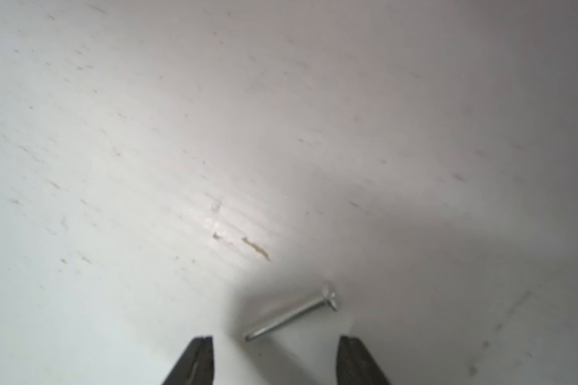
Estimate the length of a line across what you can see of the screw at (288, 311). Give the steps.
True size ≈ 2.7 cm
Opposite edges: (255, 324), (336, 295)
Size in pixels = sqrt((336 - 255)^2 + (324 - 295)^2) = 86 px
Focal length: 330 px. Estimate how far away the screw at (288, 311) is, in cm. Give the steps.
Depth = focal length * true size / size in pixels = 330 * 2.7 / 86 = 10.4 cm
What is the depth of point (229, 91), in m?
0.100
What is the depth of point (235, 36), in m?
0.098
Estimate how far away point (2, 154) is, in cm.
12.4
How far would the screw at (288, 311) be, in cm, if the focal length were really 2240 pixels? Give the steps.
Depth = focal length * true size / size in pixels = 2240 * 2.7 / 86 = 70.3 cm
